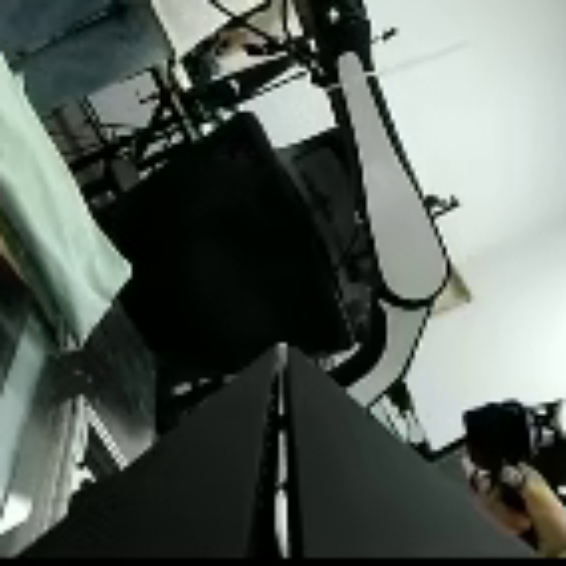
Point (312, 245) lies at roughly 1.78 meters from the camera.
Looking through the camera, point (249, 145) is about 1.76 meters away.
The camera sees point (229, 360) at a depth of 1.83 meters.
